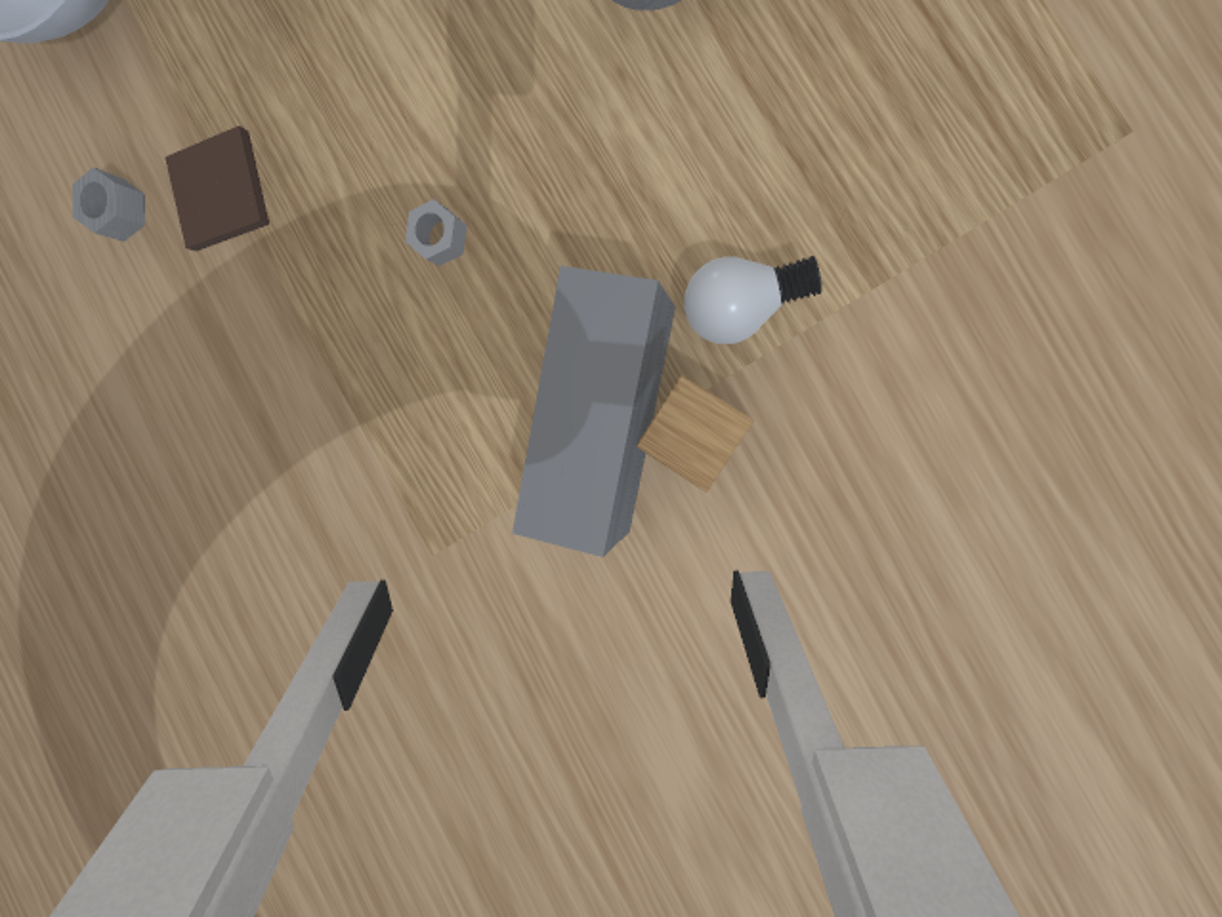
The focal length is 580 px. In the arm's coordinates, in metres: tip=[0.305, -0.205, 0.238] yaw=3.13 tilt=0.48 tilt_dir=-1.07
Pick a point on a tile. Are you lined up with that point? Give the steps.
Tile: at (216, 190)
Spot straight below the gripper: (658, 501)
Gap right in the picture ~ -0.248 m
Gap up in the picture ~ 0.174 m
Picture right, in the arm's axes = (cos(yaw), sin(yaw)) = (cos(3.13), sin(3.13)) = (-1.000, 0.012)
Picture up, in the arm's axes = (-sin(yaw), cos(yaw)) = (-0.012, -1.000)
Move = gap right * picture right + gap up * picture up = -0.248 * (-1.000, 0.012) + 0.174 * (-0.012, -1.000) = (0.246, -0.177) m
Goal = tip + move = (0.305, -0.205) + (0.246, -0.177) = (0.551, -0.382) m
Length of the move = sqrt(0.246**2 + (-0.177)**2) = 0.303 m
Lined up (within 0.02 m)? 0.303 >= 0.02, so no
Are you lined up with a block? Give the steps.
Block: at (592, 409)
Spot straight below the gripper: (658, 501)
Gap right in the picture ~ -0.018 m
Gap up in the picture ~ 0.045 m
Picture right, in the arm's axes = (cos(yaw), sin(yaw)) = (cos(3.13), sin(3.13)) = (-1.000, 0.012)
Picture up, in the arm's axes = (-sin(yaw), cos(yaw)) = (-0.012, -1.000)
Move = gap right * picture right + gap up * picture up = -0.018 * (-1.000, 0.012) + 0.045 * (-0.012, -1.000) = (0.017, -0.045) m
Goal = tip + move = (0.305, -0.205) + (0.017, -0.045) = (0.322, -0.250) m
Length of the move = sqrt(0.017**2 + (-0.045)**2) = 0.048 m
Lined up (within 0.02 m)? 0.048 >= 0.02, so no
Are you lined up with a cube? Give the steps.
Cube: at (694, 432)
Spot straight below the gripper: (658, 501)
Gap right in the picture ~ 0.021 m
Gap up in the picture ~ 0.034 m
Picture right, in the arm's axes = (cos(yaw), sin(yaw)) = (cos(3.13), sin(3.13)) = (-1.000, 0.012)
Picture up, in the arm's axes = (-sin(yaw), cos(yaw)) = (-0.012, -1.000)
Move = gap right * picture right + gap up * picture up = 0.021 * (-1.000, 0.012) + 0.034 * (-0.012, -1.000) = (-0.021, -0.034) m
Goal = tip + move = (0.305, -0.205) + (-0.021, -0.034) = (0.284, -0.239) m
Length of the move = sqrt((-0.021)**2 + (-0.034)**2) = 0.040 m
Lined up (within 0.02 m)? 0.040 >= 0.02, so no
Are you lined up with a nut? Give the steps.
Nut: at (424, 228)
Spot straight below the gripper: (658, 501)
Gap right in the picture ~ -0.120 m
Gap up in the picture ~ 0.141 m
Picture right, in the arm's axes = (cos(yaw), sin(yaw)) = (cos(3.13), sin(3.13)) = (-1.000, 0.012)
Picture up, in the arm's axes = (-sin(yaw), cos(yaw)) = (-0.012, -1.000)
Move = gap right * picture right + gap up * picture up = -0.120 * (-1.000, 0.012) + 0.141 * (-0.012, -1.000) = (0.118, -0.142) m
Goal = tip + move = (0.305, -0.205) + (0.118, -0.142) = (0.423, -0.347) m
Length of the move = sqrt(0.118**2 + (-0.142)**2) = 0.185 m
Lined up (within 0.02 m)? 0.185 >= 0.02, so no
